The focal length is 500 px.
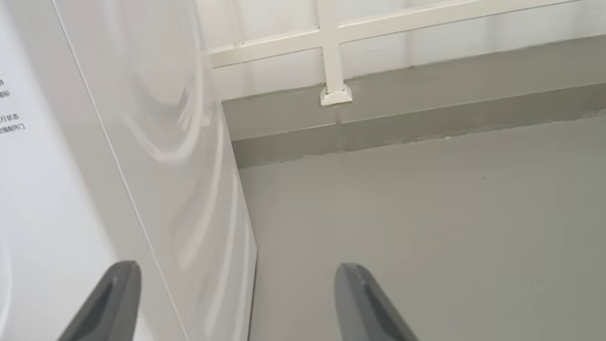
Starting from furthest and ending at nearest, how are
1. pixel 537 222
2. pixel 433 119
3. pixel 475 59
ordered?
pixel 475 59 → pixel 433 119 → pixel 537 222

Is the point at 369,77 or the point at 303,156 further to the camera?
the point at 369,77

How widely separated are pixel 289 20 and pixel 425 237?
560 millimetres

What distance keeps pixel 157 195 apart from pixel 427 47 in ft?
3.222

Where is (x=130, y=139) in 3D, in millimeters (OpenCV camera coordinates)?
(-128, -23, 354)

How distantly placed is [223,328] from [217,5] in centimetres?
74.9

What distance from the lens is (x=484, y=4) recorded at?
106.0cm

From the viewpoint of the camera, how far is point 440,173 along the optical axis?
3.168 feet

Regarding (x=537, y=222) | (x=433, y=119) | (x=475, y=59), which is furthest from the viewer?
(x=475, y=59)

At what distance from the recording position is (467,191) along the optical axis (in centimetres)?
91.1

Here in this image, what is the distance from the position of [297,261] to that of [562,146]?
547 millimetres

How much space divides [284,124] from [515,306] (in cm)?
57.8

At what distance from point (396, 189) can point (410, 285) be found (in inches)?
9.77

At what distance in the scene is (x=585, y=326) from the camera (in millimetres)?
638

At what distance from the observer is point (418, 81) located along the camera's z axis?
118.6 centimetres

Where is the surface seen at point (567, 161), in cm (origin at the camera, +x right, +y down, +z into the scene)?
(45.9, -1.2, 94.5)

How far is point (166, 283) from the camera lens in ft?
1.270

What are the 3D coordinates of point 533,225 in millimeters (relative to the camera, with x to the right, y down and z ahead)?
(347, 86, 810)

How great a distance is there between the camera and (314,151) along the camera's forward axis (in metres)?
1.081

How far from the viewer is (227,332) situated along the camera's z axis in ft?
1.837

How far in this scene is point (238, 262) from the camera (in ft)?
2.227

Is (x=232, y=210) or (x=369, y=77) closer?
(x=232, y=210)

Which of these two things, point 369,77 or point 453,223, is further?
point 369,77
